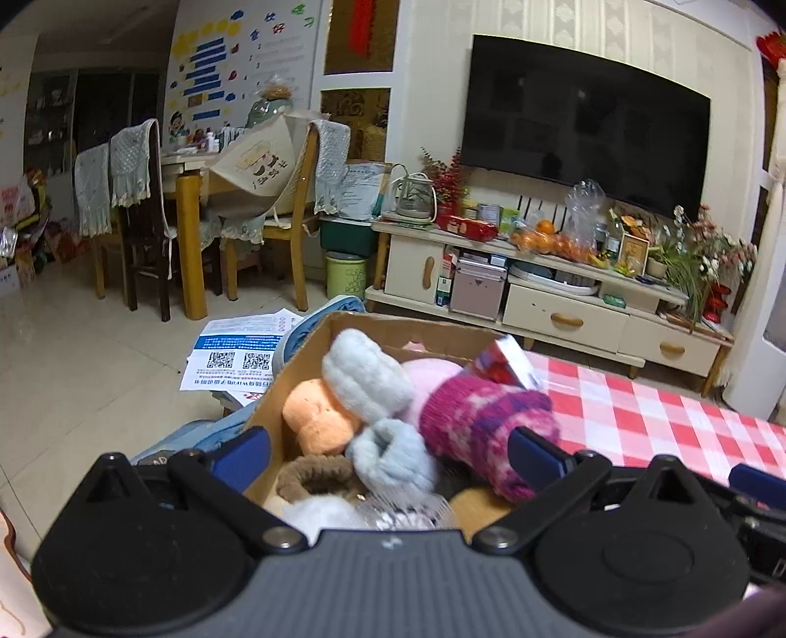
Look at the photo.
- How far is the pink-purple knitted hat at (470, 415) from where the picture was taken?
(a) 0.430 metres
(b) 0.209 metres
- b
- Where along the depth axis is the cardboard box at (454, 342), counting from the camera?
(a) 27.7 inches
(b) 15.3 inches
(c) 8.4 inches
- b
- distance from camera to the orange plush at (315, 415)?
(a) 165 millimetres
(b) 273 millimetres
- b
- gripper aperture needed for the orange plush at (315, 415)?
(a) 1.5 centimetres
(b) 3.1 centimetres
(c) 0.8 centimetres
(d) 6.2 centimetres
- d
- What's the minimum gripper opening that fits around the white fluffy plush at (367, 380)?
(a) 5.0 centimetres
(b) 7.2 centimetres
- a
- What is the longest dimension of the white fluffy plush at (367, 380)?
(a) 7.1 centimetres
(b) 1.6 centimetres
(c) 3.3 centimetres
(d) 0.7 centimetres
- a
